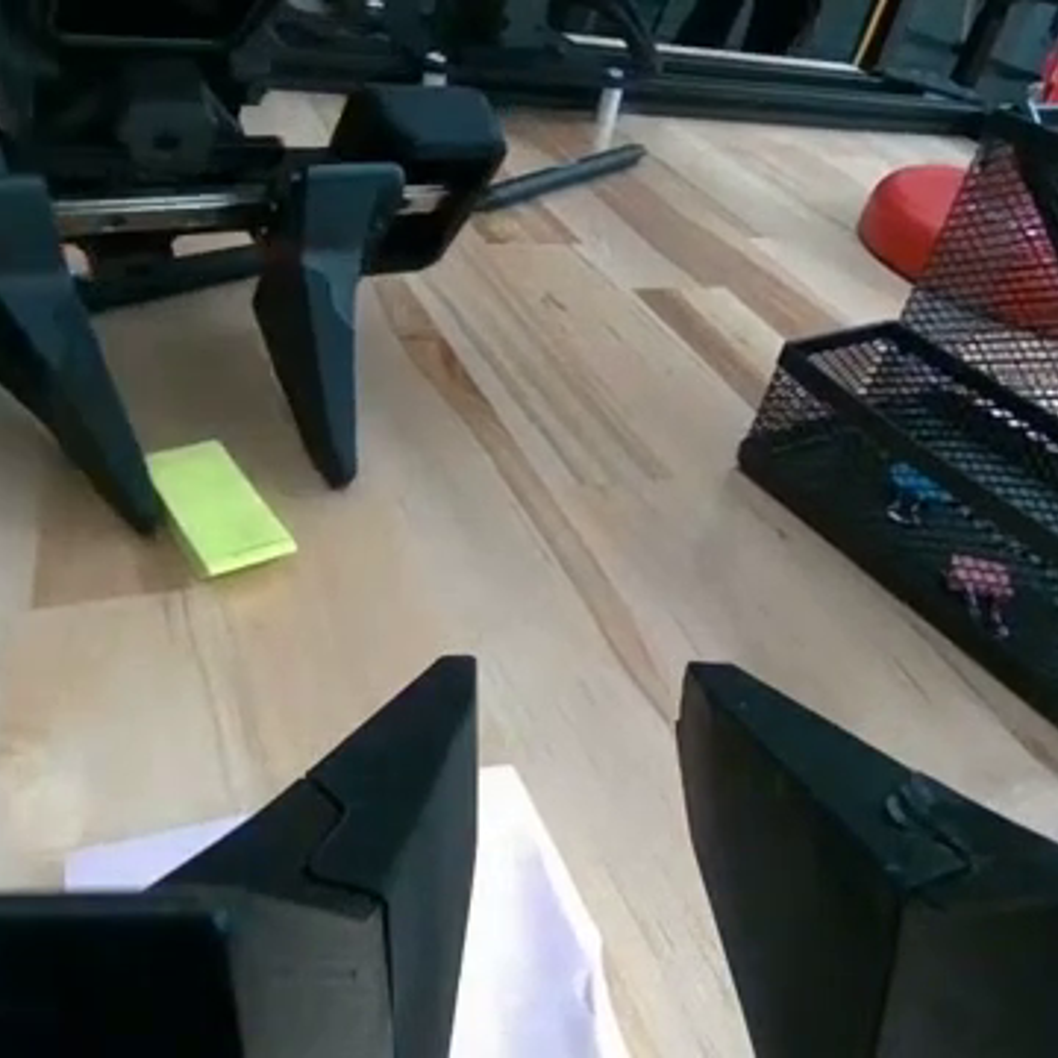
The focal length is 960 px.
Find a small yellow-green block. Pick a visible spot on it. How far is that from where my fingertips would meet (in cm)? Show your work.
Where the fingertips would meet: at (592, 692), depth ≈ 10.9 cm
Small yellow-green block: at (230, 530), depth ≈ 21.2 cm
Forward = object depth - fingertip depth = 21.2 - 10.9 = 10.3 cm
Right of the fingertips ≈ -7.0 cm
Down from the fingertips ≈ -1.9 cm
Distance = √(forward² + right² + down²) = √(10.3² + (-7.0)² + (-1.9)²) = 12.6 cm
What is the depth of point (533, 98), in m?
0.53
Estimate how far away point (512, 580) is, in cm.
22.2
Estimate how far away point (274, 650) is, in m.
0.19
